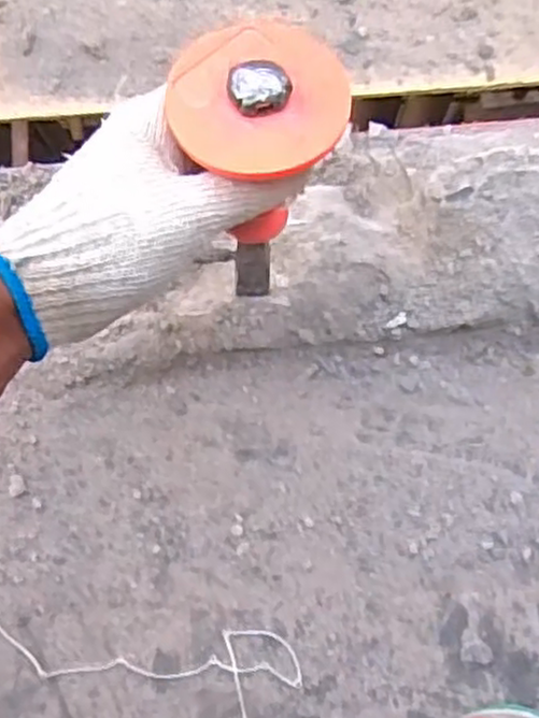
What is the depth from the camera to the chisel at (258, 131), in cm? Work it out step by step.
Opposite edges: (258, 18), (258, 297)
True size parallel to the image plane ≈ 14.5 cm
Size in pixels = 297 − 18 = 279 px
Focal length ≈ 790 px
Distance from the camera = focal length × true size ÷ size in pixels = 790 × 14.5 ÷ 279 = 41.1 cm
